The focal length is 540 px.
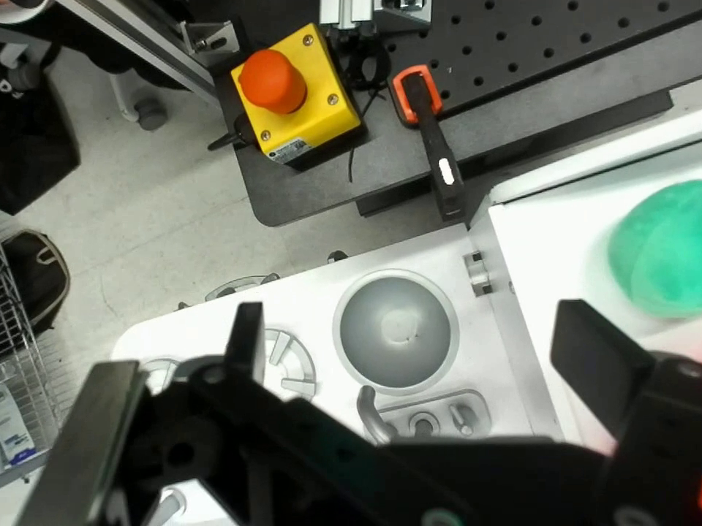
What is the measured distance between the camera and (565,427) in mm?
308

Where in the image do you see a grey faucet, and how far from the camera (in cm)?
(371, 416), 56.5 cm

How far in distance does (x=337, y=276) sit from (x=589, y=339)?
0.59 meters

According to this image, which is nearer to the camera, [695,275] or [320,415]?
[320,415]

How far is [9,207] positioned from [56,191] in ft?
0.47

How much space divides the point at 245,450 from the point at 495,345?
62.8 cm

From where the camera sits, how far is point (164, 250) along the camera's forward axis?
1.28 m

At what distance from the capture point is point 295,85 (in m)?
0.36

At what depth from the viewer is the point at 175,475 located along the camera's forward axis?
4.47 inches

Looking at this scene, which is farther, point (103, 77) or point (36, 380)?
point (103, 77)

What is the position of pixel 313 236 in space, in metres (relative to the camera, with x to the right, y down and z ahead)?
(-0.086, -0.060, 1.205)

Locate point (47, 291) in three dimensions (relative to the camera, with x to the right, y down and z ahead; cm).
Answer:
(-76.3, 7.3, 130.2)

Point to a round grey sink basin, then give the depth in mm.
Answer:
(396,332), 742 mm

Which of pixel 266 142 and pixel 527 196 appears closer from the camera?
pixel 527 196

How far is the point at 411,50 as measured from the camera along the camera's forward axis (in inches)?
16.53

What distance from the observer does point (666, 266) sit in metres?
0.25

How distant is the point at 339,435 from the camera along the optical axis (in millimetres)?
90

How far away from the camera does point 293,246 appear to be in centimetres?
121.5

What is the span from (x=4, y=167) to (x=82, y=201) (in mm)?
225

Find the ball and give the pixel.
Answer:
(695, 248)
